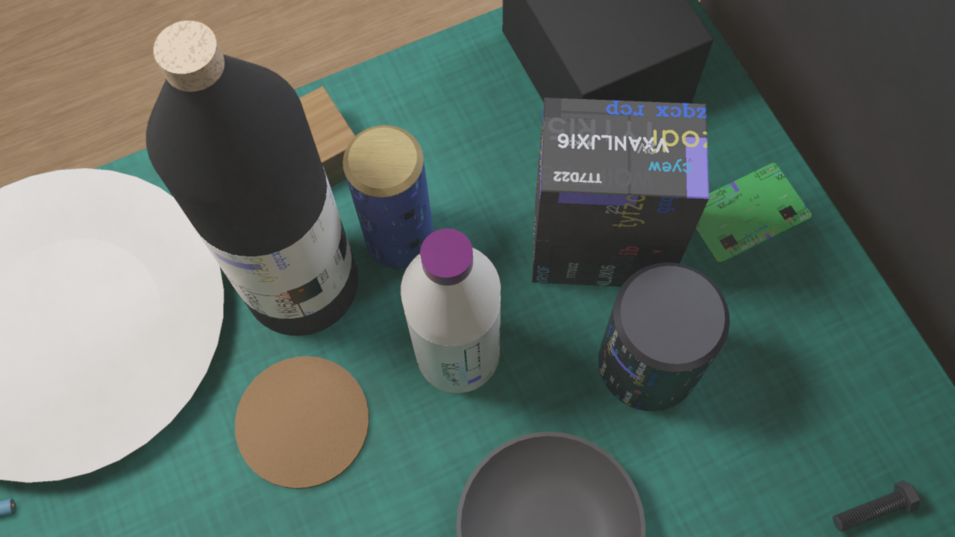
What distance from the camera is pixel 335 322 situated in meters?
0.76

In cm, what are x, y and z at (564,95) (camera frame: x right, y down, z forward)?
(6.6, -13.2, 76.4)

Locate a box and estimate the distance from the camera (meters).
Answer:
(616, 188), 0.620 meters

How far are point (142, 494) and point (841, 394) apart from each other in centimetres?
50.6

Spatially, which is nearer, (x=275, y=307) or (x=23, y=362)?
(x=275, y=307)

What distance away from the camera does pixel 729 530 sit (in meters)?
0.70

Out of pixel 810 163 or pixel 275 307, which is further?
pixel 810 163

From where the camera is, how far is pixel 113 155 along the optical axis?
72.91 inches

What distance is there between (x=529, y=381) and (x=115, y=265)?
0.33m

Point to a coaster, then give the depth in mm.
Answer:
(301,422), 725 mm

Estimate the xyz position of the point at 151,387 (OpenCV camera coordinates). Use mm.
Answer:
(-236, 86, 731)

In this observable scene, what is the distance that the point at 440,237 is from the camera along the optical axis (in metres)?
0.57

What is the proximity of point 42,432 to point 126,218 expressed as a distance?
0.17 meters

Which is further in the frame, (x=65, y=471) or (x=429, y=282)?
(x=65, y=471)

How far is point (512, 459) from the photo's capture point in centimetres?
70.1

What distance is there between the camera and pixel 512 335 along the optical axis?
751 mm

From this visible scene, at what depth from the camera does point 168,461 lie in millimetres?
720

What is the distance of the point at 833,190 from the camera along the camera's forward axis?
36.80 inches

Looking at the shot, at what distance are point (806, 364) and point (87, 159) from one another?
1.49m
